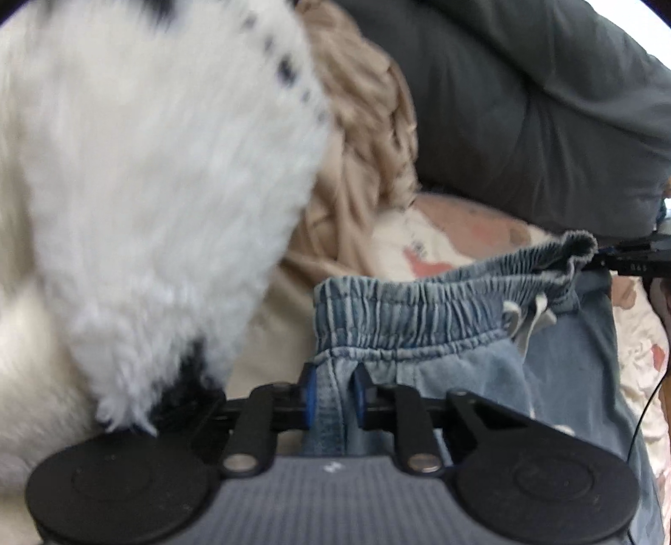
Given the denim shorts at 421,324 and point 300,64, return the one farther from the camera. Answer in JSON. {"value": "denim shorts at 421,324"}
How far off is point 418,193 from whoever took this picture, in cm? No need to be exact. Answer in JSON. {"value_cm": 37}
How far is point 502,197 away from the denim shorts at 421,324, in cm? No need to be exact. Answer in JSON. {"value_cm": 34}
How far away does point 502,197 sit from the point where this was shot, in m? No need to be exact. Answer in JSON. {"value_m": 0.39}
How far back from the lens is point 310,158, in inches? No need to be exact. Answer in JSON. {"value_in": 5}
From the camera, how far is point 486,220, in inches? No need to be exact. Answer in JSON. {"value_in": 15}
